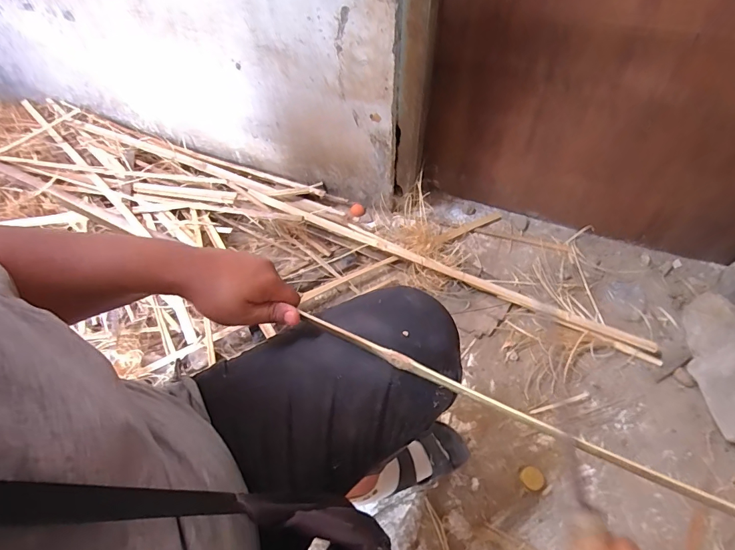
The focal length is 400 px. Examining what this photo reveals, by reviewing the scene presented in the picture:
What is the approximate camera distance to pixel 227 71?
99.7 cm

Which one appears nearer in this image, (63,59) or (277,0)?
(277,0)

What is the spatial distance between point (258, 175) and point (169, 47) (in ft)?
1.243

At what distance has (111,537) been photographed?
230 millimetres

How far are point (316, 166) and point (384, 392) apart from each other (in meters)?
0.836

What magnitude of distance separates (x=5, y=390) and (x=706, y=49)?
3.441 feet

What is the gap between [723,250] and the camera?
38.30 inches

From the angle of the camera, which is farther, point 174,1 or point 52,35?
point 52,35

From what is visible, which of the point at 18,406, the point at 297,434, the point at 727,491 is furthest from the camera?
the point at 727,491

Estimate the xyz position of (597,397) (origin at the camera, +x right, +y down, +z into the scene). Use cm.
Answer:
(47.1, 25.1, 82.5)

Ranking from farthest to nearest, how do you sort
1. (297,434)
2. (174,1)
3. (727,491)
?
(174,1), (727,491), (297,434)

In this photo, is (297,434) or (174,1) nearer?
(297,434)

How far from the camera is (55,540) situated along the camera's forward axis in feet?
0.653

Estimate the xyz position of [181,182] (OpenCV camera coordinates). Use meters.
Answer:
(-0.507, -0.252, 1.096)

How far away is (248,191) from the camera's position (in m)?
1.100

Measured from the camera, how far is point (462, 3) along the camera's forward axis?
2.589ft

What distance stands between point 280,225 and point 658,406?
0.945m

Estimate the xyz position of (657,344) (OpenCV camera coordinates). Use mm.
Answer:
(634, 152, 878)

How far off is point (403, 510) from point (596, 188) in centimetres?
84.8

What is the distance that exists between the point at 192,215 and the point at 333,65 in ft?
1.764

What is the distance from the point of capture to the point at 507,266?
102.1cm

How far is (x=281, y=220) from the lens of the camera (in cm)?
106.5

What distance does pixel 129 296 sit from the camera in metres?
0.395
